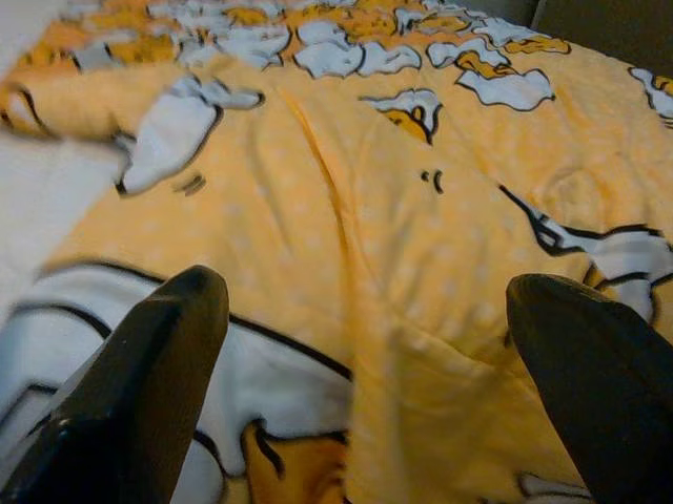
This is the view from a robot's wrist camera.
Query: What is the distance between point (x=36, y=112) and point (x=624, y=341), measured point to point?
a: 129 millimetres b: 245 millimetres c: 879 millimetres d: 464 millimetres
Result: d
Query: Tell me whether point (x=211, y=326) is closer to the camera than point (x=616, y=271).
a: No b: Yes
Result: b
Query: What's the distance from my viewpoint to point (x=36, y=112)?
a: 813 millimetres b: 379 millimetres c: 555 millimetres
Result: b
